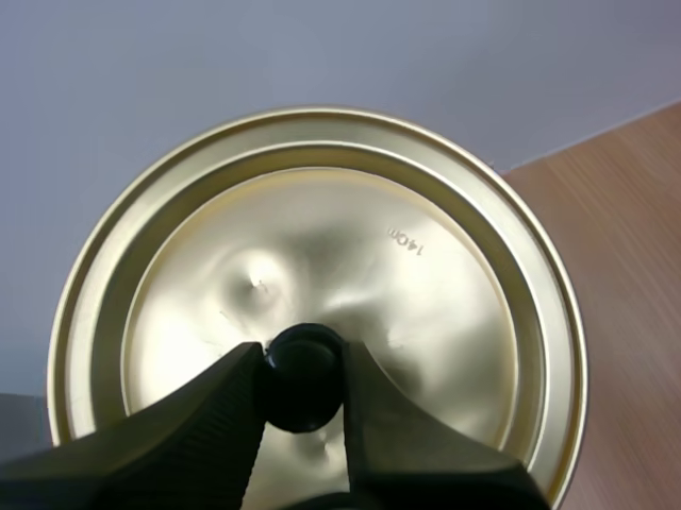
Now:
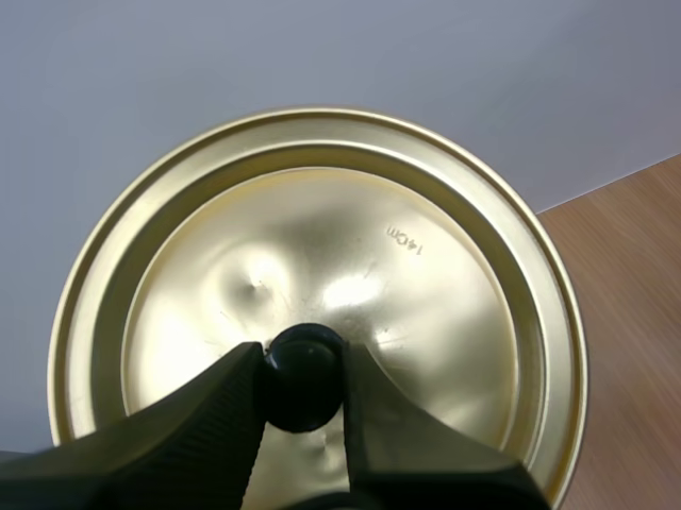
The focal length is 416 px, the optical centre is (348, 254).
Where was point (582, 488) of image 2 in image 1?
[593, 439]
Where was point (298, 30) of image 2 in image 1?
out of view
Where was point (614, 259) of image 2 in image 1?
[641, 203]
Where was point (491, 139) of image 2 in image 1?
[517, 57]
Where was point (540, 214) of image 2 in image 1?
[561, 154]
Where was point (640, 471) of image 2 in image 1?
[655, 423]
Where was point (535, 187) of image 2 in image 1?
[560, 121]
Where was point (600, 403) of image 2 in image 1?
[617, 354]
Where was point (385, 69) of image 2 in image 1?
out of view
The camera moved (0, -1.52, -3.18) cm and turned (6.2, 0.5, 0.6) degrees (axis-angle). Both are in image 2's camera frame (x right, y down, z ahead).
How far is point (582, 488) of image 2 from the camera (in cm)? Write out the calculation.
In image 1: (593, 439)
Lens distortion: small
Without the rotation = (593, 439) rotated by (-6.2, -0.5, -0.6) degrees = (604, 492)
Disparity in x = 604 − 582 = 22 px
Pixels from centre = 604 − 348 = 256 px
Depth = (focal length × move right − pixels from centre × move ahead) / disparity = (416 × 0 − 256 × (-3.18)) / 22 = (0 − (-814.08)) / 22 = 814.08 / 22 = 37.0 cm
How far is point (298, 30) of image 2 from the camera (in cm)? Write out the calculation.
In image 1: out of view, so can't triangulate
Estimated depth ≈ 23.9 cm
